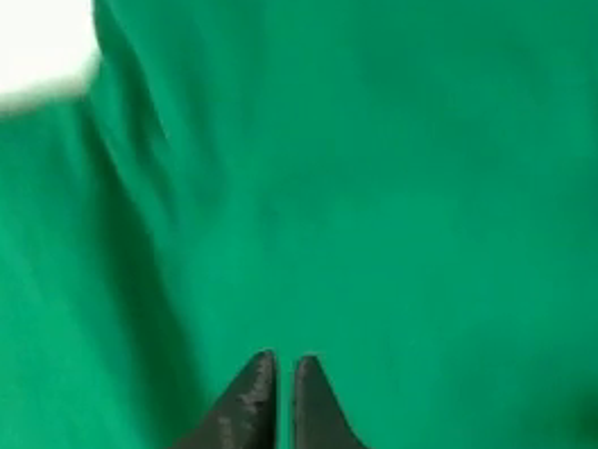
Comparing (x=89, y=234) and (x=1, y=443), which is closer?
(x=89, y=234)

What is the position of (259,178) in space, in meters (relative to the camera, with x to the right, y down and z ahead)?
(-0.012, -0.014, 0.265)

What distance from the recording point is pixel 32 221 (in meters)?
0.32

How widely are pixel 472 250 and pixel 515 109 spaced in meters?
0.04

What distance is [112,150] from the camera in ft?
0.96

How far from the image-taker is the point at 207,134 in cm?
27.0

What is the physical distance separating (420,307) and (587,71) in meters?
0.08

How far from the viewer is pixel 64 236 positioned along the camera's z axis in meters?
0.31

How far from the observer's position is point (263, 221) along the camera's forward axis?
26.8 centimetres

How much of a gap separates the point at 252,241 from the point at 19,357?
0.423 feet

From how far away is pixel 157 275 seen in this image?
29.6cm

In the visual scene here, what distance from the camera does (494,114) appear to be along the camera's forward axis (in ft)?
0.73

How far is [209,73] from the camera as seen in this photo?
264 millimetres

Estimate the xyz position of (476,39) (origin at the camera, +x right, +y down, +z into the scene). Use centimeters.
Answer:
(4.4, -4.6, 22.1)

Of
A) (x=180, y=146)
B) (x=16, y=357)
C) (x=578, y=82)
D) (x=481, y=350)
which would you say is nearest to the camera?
(x=578, y=82)

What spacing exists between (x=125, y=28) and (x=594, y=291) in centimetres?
15.8

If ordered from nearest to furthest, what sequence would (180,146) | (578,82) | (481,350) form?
(578,82)
(481,350)
(180,146)

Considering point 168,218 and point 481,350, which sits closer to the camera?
point 481,350

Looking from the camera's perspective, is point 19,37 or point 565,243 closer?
point 565,243

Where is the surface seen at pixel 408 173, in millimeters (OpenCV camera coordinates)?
(30, -14, 239)

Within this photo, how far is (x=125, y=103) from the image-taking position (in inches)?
11.14

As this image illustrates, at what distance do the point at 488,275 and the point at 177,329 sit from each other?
0.11 m

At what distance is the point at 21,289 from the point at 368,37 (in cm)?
17.3
